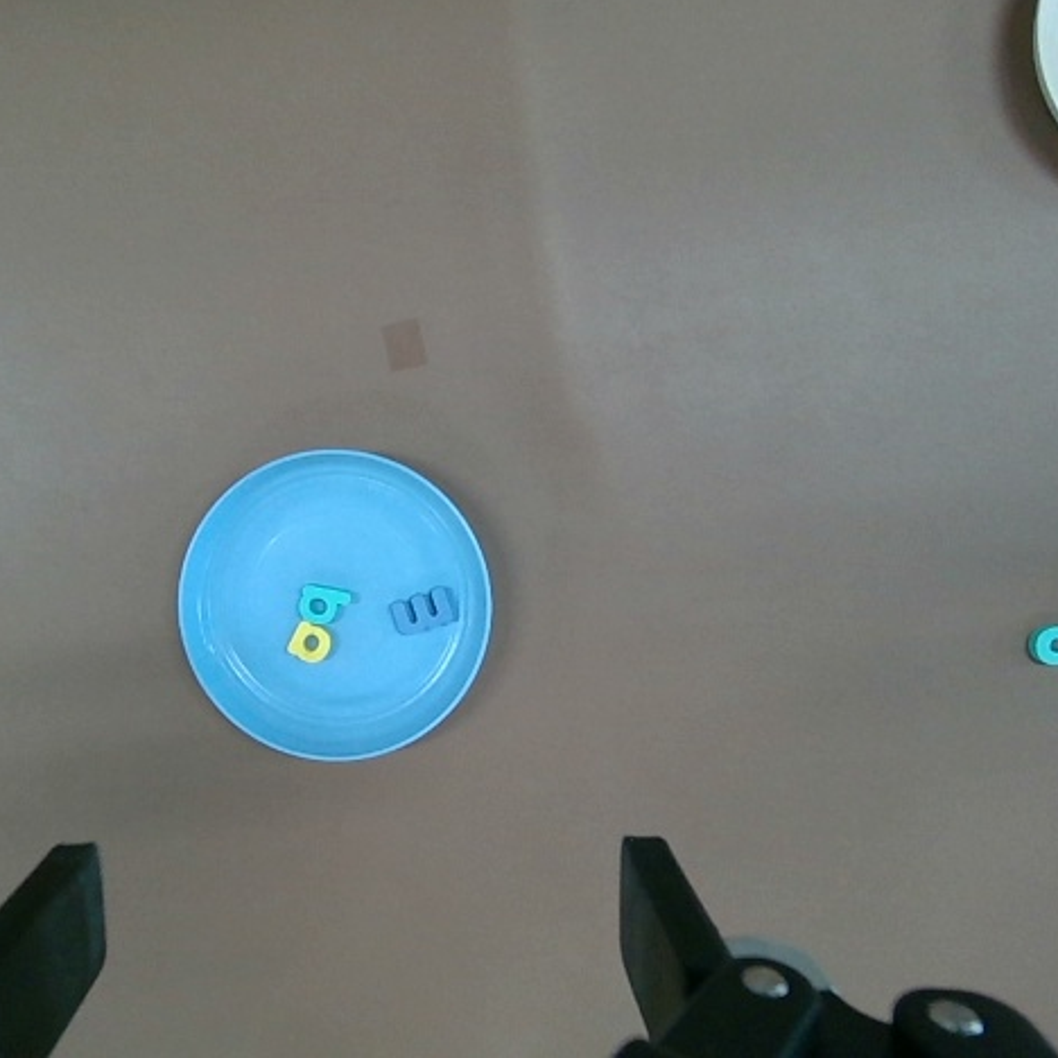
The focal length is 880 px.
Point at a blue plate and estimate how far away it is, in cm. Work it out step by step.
Position in the image: (331, 679)
Edges: (179, 605), (491, 605)
Span in the image = 491 - 179 = 312 px
Actual span ≈ 19.7 cm
Depth = focal length · actual span / span in the image = 880 · 19.7 / 312 = 55.6 cm
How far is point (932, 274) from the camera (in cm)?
54.6
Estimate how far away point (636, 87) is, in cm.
54.4
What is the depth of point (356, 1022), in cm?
59.4
